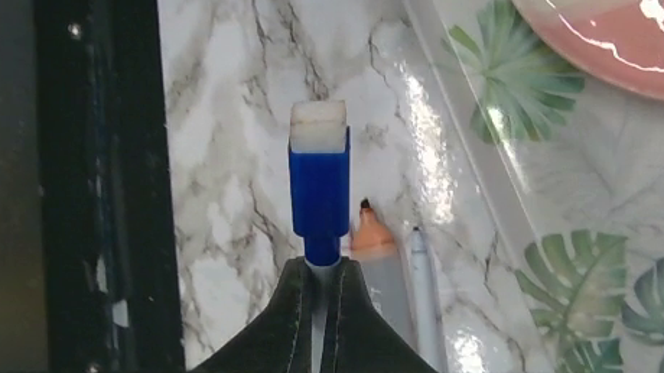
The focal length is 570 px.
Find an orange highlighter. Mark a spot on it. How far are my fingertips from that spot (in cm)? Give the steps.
Where the fingertips would meet: pixel (328, 274), depth ≈ 14.9 cm
Orange highlighter: pixel (374, 250), depth ≈ 27.7 cm
Forward = object depth − fingertip depth = 27.7 − 14.9 = 12.8 cm
Right of the fingertips ≈ 1.7 cm
Down from the fingertips ≈ 0.5 cm
Straight-line distance = √(forward² + right² + down²) = √(12.8² + 1.7² + 0.5²) = 12.9 cm
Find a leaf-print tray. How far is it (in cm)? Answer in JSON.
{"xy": [654, 219], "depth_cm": 23.0}
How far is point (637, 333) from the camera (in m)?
0.230
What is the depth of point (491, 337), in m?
0.262
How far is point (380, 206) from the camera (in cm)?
29.3
